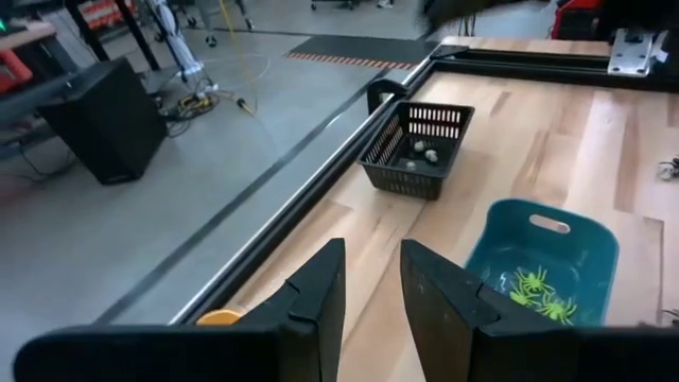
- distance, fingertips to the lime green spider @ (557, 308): 268 mm
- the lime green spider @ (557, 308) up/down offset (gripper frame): down by 138 mm
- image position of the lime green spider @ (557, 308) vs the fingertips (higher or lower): lower
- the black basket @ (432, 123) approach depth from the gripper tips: 411 mm
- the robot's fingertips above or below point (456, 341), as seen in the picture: above
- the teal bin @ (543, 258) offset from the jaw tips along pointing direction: 195 mm
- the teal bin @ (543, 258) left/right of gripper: right
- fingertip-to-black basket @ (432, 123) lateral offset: right by 119 mm
